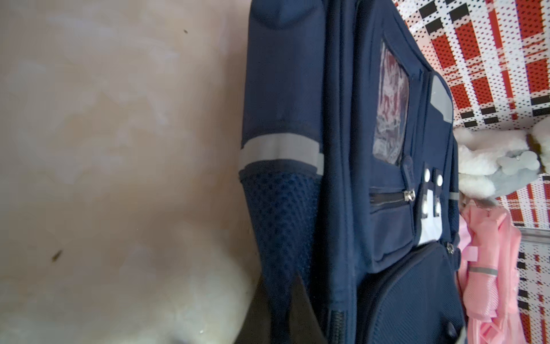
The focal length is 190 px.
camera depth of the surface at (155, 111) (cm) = 11
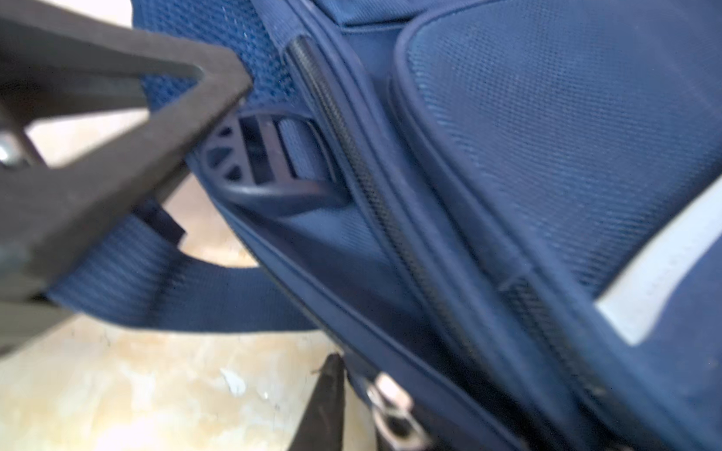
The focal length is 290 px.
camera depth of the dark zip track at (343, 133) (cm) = 8
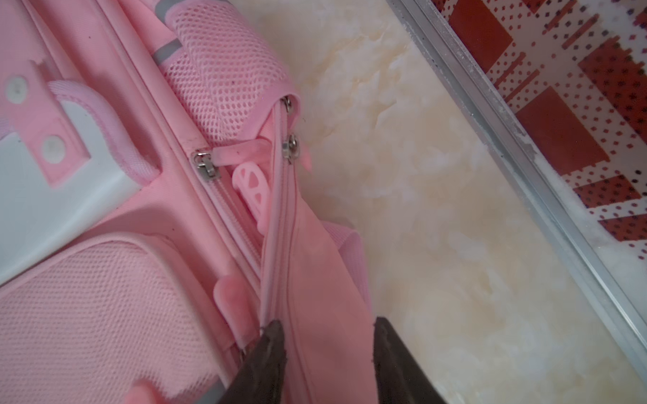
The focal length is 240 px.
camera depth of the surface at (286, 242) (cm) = 11
